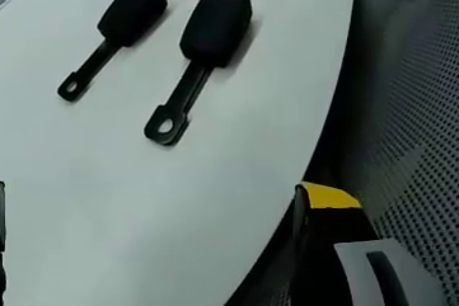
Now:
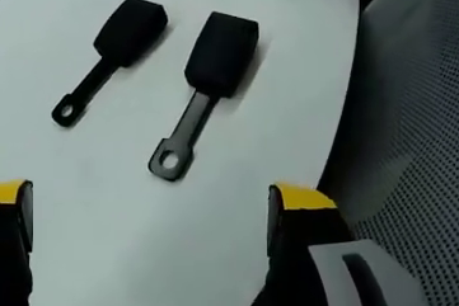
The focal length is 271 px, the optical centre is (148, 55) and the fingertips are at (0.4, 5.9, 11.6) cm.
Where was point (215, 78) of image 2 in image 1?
[209, 49]
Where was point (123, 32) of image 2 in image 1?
[125, 14]
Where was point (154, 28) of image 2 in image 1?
[154, 10]
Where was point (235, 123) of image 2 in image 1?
[230, 90]
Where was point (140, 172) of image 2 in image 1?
[137, 137]
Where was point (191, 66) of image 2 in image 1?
[186, 39]
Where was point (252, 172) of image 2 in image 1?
[247, 136]
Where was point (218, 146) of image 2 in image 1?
[212, 111]
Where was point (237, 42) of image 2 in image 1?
[229, 16]
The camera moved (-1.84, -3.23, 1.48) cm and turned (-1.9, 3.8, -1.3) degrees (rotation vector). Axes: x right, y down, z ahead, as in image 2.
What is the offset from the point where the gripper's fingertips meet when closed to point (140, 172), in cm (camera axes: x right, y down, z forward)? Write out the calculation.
Same point in image 1: (137, 137)
Lens distortion: too large to triangulate
Estimated depth ≈ 20.5 cm
Right of the camera ≈ -0.6 cm
Down from the camera ≈ 9.5 cm
From the fingertips = (right, down, depth) − fingertips = (-0.6, 9.5, 20.5) − (0.4, 5.9, 11.6) = (-1.0, 3.6, 8.9) cm
Between the fingers? no
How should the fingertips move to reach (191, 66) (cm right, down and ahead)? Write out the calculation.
Same point in image 1: (186, 39)
Lens distortion: small
Corrected for the turn = (186, 39) rotated by (1.9, -3.8, 1.3) degrees = (168, 31)
Shift in y = 31 − 66 = -35 px
Pixels from centre = 31 − 55 = -24 px
Depth = (focal length × move down − pixels from centre × move ahead) ÷ shift = (271 × (-3.23) − (-24) × 1.48) ÷ (-35) = (-875.33 − (-35.52)) ÷ (-35) = -839.81 ÷ (-35) = 24.0 cm
Right of the camera = (x − centre x) × depth ÷ focal length = (191 − 148) × 24.0 ÷ 271 = 3.8 cm
Down from the camera = (y − centre y) × depth ÷ focal length = (66 − 55) × 24.0 ÷ 271 = 1.0 cm
From the fingertips = (right, down, depth) − fingertips = (3.8, 1.0, 24.0) − (0.4, 5.9, 11.6) = (3.4, -4.9, 12.4) cm
Between the fingers? no
